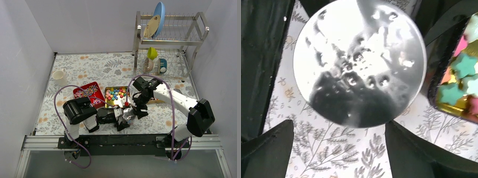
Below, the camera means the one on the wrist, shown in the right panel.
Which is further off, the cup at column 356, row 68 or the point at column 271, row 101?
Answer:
the point at column 271, row 101
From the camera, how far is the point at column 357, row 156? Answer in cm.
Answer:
26.3 centimetres
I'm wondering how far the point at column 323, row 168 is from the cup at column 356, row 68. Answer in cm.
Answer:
18.9 centimetres
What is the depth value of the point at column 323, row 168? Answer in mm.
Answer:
271 millimetres
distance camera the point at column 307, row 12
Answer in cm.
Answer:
17.1 centimetres
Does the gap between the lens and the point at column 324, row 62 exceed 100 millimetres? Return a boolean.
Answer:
true
